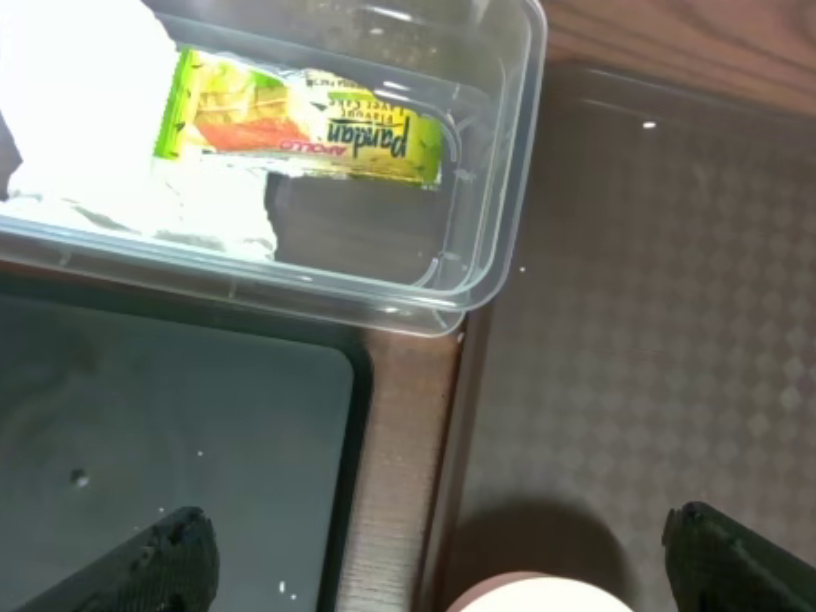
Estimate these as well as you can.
Give me the range from the camera to the black tray seen at x=676, y=342. (Unit: millimeters) Roughly is fine.
Answer: about 333 mm
The gripper needs to line up with the black tray seen at x=676, y=342; what side-to-side move does that take? (Unit: millimeters) Roughly is fine.
Answer: right: 136 mm
